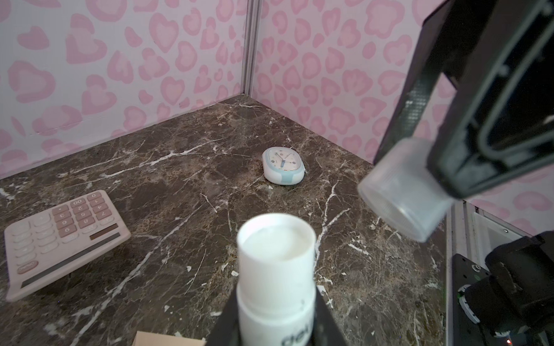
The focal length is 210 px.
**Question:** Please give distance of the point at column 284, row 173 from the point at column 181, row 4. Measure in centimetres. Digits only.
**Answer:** 45.1

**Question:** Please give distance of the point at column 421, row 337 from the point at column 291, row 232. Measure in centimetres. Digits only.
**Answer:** 38.6

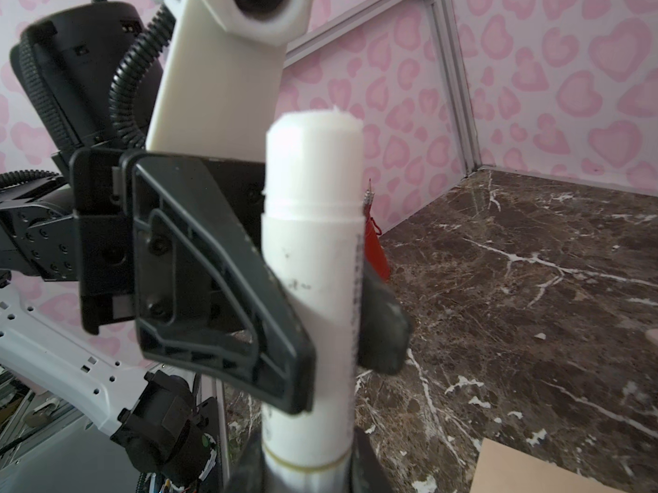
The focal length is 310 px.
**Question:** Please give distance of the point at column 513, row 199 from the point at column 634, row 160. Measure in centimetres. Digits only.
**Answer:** 16.4

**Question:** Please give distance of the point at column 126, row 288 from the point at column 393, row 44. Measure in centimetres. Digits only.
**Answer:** 72.9

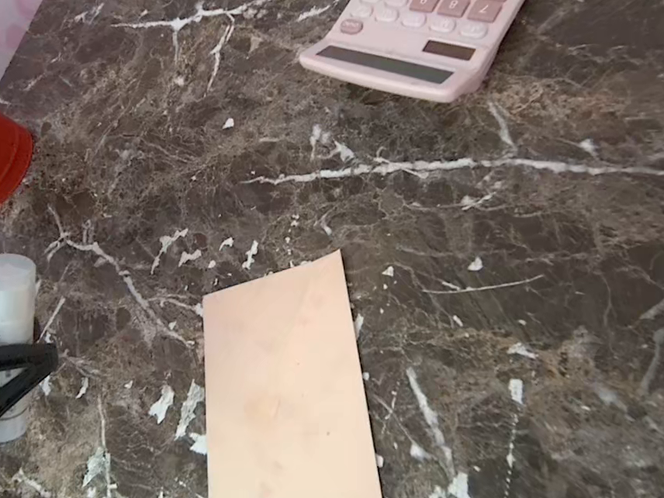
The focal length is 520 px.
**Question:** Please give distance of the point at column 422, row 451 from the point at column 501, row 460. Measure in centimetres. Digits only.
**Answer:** 4.0

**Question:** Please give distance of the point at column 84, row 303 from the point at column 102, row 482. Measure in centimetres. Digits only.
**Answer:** 13.5

